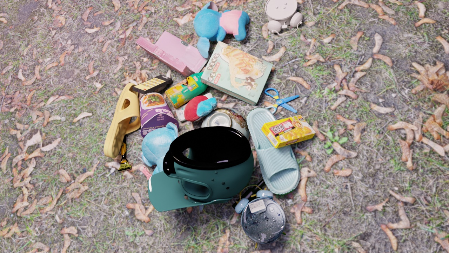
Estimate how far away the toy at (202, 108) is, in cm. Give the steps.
Edge pixels: (184, 115), (216, 99)
True span ≈ 11.0 cm
Span in the image = √((216 - 184)² + (115 - 99)²) = 36 px
Focal length ≈ 320 px
Depth = focal length × true span / span in the image = 320 × 11.0 / 36 = 97.8 cm
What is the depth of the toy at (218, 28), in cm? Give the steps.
Edge pixels: (207, 2), (207, 57)
True span ≈ 18.8 cm
Span in the image = 57 - 2 = 55 px
Depth = focal length × true span / span in the image = 320 × 18.8 / 55 = 109.4 cm
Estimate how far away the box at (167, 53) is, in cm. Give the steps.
Edge pixels: (140, 36), (200, 71)
True span ≈ 24.0 cm
Span in the image = √((200 - 140)² + (71 - 36)²) = 69 px
Depth = focal length × true span / span in the image = 320 × 24.0 / 69 = 111.3 cm
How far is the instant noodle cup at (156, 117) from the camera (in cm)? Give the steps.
Edge pixels: (144, 95), (144, 137)
True span ≈ 13.4 cm
Span in the image = 137 - 95 = 42 px
Depth = focal length × true span / span in the image = 320 × 13.4 / 42 = 102.1 cm
